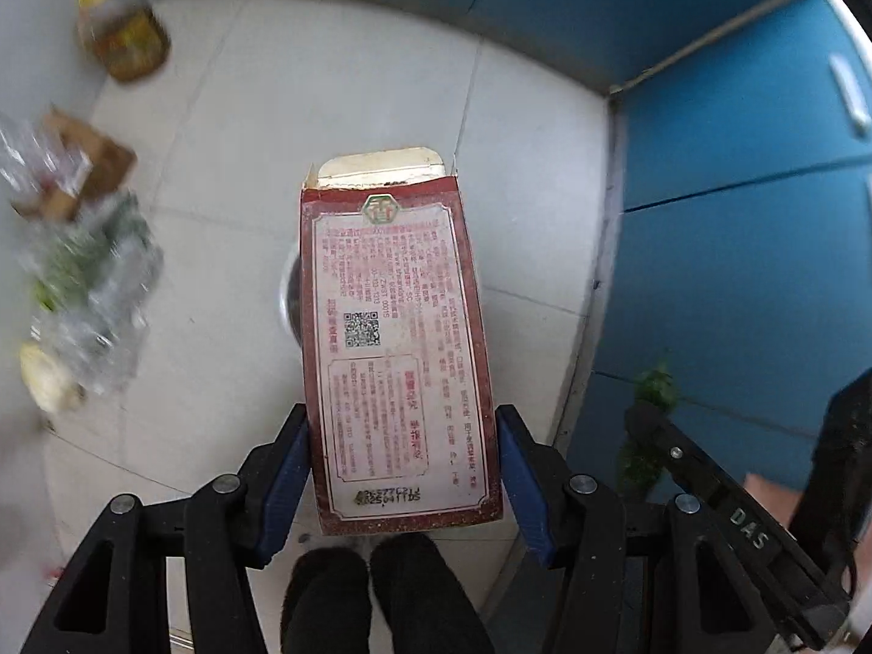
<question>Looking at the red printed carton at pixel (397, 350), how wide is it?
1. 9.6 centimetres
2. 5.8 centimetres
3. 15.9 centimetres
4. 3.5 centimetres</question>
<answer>2. 5.8 centimetres</answer>
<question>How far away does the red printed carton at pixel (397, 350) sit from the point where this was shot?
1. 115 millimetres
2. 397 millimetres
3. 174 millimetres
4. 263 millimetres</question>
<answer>1. 115 millimetres</answer>
